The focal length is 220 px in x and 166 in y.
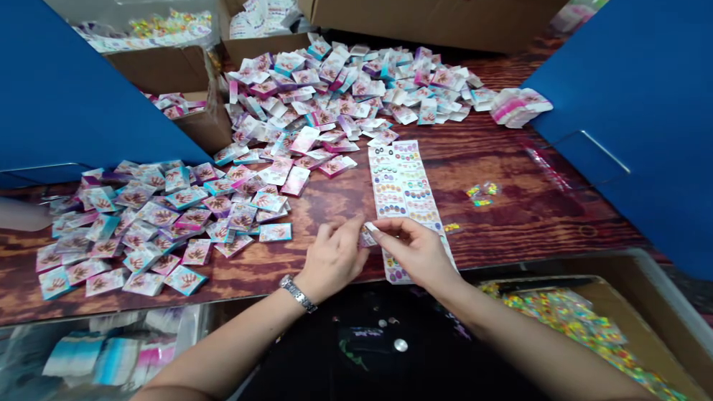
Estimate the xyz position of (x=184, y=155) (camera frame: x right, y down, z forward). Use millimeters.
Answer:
(-349, -122, 406)

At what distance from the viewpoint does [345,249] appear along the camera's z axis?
281 millimetres

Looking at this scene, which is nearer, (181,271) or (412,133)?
(181,271)

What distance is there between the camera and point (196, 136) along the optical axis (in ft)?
1.366

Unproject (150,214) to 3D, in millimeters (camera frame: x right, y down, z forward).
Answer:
(-363, 34, 353)

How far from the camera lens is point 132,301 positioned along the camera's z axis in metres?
0.364

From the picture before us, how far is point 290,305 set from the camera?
10.65 inches

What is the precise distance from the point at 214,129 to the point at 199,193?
17.4cm

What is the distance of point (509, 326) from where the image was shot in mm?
277

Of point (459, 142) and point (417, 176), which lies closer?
point (417, 176)

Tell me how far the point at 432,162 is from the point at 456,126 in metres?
0.173

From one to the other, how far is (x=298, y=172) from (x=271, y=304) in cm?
32.3

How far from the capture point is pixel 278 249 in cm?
42.4

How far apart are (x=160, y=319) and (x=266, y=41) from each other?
108.9 centimetres

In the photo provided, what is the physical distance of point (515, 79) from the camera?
72.5cm

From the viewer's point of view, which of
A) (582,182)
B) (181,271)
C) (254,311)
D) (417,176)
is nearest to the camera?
(254,311)

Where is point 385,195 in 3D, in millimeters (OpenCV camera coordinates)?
(56, -15, 468)

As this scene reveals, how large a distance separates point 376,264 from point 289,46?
31.90 inches

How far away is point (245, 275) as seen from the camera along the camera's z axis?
15.65 inches

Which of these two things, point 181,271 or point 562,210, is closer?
point 181,271

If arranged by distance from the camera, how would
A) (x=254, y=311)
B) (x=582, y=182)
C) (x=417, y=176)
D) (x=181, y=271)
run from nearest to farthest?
(x=254, y=311) < (x=181, y=271) < (x=417, y=176) < (x=582, y=182)

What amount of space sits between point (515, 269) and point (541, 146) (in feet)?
1.763

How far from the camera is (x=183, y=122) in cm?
37.2
